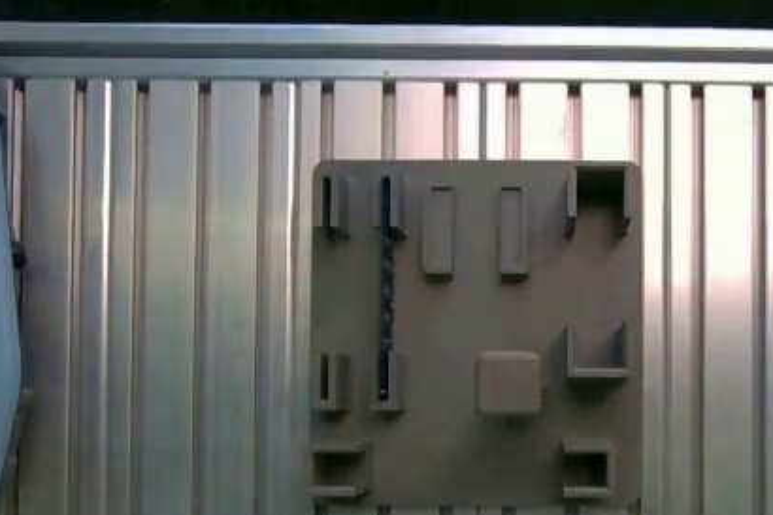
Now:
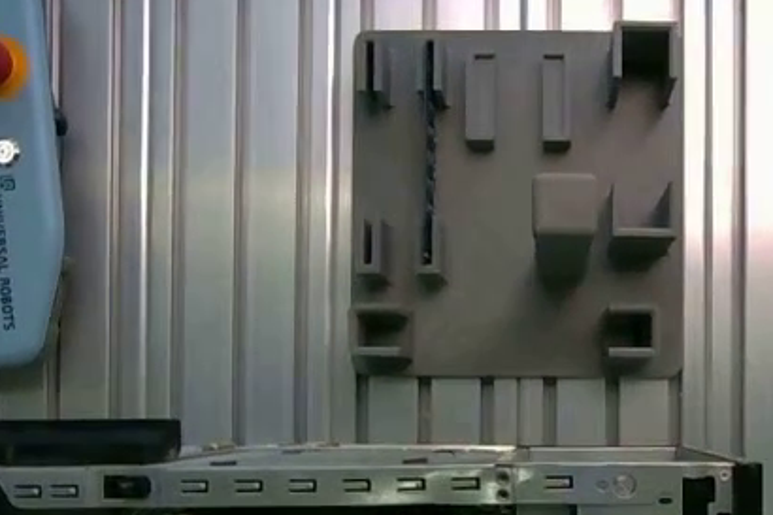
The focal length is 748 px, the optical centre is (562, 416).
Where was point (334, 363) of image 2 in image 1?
[293, 492]
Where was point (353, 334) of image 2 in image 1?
[310, 468]
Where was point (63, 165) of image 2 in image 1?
[22, 293]
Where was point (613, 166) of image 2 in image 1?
[571, 295]
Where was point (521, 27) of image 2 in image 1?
[479, 155]
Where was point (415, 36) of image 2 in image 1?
[373, 168]
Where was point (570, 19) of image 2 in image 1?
[529, 146]
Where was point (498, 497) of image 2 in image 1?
out of view
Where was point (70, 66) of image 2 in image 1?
[30, 195]
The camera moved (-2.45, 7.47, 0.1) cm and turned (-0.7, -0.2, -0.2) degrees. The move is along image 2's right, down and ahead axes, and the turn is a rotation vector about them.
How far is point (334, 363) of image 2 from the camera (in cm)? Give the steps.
Match in image 1: (293, 492)
Lens distortion: small
Without the rotation = (293, 492) rotated by (0.7, 0.2, 0.2) degrees = (296, 482)
Shift in y = 482 - 363 = 119 px
Pixels from centre = 482 - 416 = 66 px
Depth = (focal length * move down - pixels from centre * move ahead) / shift = (748 * 7.47 - 66 * 0.1) / 119 = (5587.56 - 6.6) / 119 = 5580.96 / 119 = 46.9 cm
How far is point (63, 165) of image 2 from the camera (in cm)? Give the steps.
Match in image 1: (22, 293)
Lens distortion: small
Without the rotation = (22, 293) rotated by (0.7, 0.2, 0.2) degrees = (25, 282)
Shift in y = 282 - 165 = 117 px
Pixels from centre = 282 - 416 = -134 px
Depth = (focal length * move down - pixels from centre * move ahead) / shift = (748 * 7.47 - (-134) * 0.1) / 117 = (5587.56 - (-13.4)) / 117 = 5600.96 / 117 = 47.9 cm
